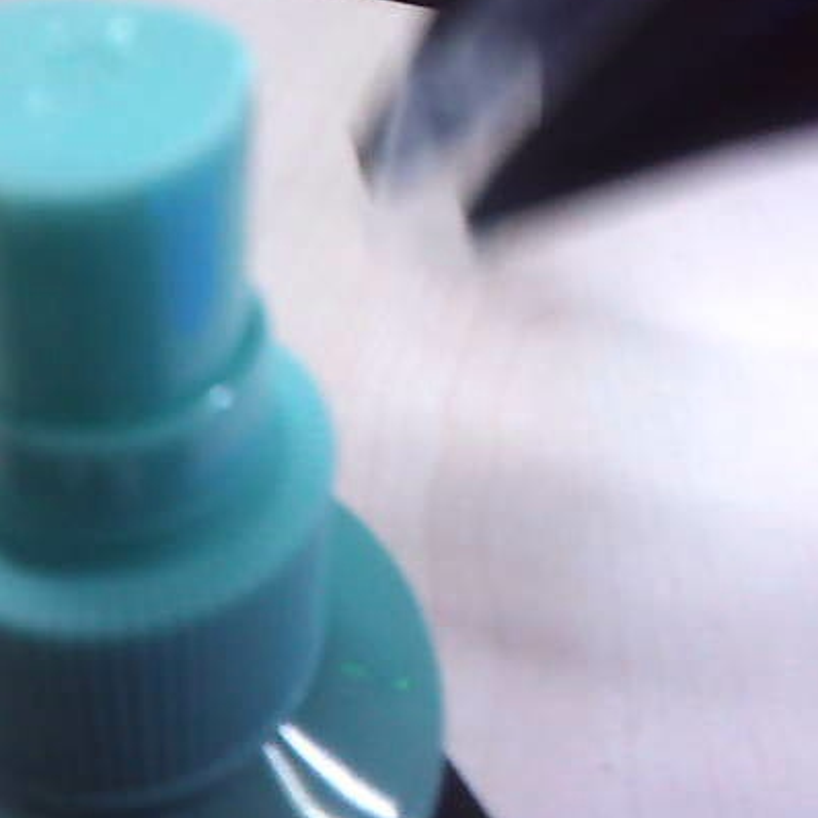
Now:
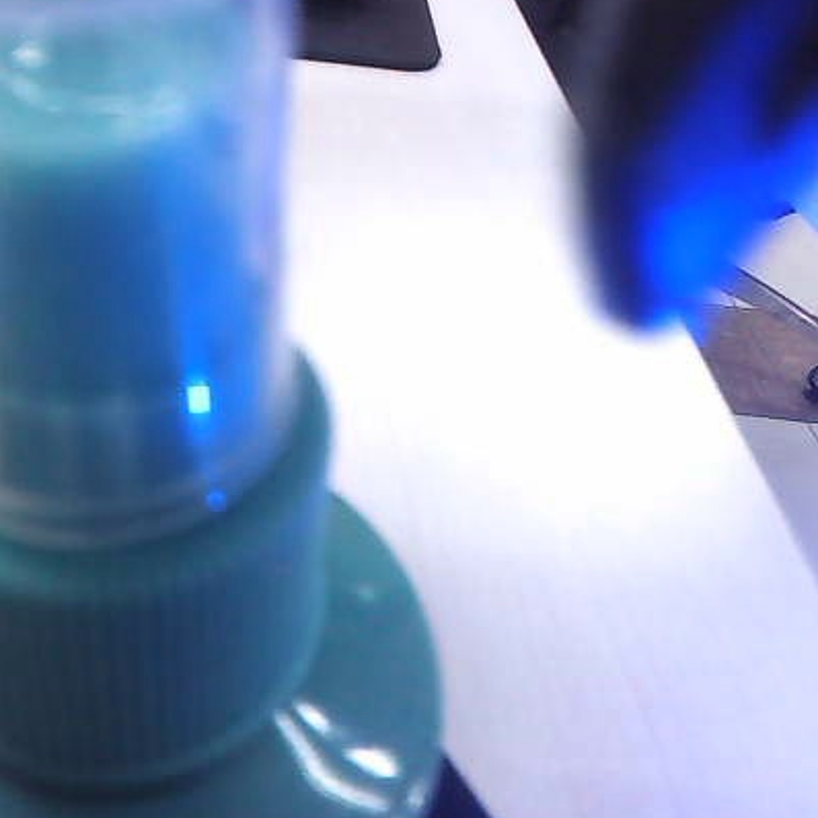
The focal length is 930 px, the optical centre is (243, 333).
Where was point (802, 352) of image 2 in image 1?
out of view
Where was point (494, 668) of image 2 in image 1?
[761, 600]
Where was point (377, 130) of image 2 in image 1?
hidden
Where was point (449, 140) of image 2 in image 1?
hidden
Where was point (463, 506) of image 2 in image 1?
[728, 462]
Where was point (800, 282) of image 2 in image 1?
out of view
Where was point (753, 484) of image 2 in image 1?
out of view
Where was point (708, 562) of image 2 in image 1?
out of view
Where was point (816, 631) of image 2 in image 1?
out of view
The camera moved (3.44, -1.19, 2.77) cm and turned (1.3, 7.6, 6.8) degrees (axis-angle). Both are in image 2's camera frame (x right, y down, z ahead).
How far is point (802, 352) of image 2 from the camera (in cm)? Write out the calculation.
In image 1: out of view, so can't triangulate
Depth ≈ 125.8 cm
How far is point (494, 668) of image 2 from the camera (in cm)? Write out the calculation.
In image 1: (761, 600)
Lens distortion: small
Corrected for the turn = (761, 600) rotated by (-1.3, -7.6, -6.8) degrees = (639, 553)
Parallax in x = 639 - 494 = 145 px
Pixels from centre = 639 - 243 = 396 px
Depth = (focal length · move right - pixels from centre · move ahead) / parallax = (930 · 3.44 - 396 · 2.77) / 145 = (3199.2 - 1096.92) / 145 = 2102.28 / 145 = 14.5 cm
